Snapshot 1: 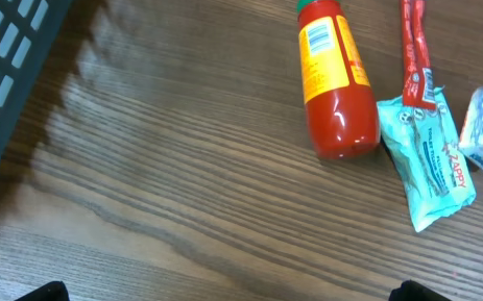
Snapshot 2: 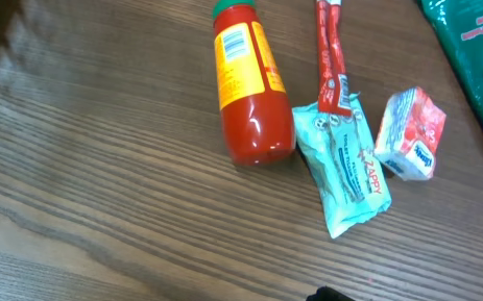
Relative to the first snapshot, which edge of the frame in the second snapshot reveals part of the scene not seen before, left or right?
right
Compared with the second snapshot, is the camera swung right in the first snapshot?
no
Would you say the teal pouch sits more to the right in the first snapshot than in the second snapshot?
yes
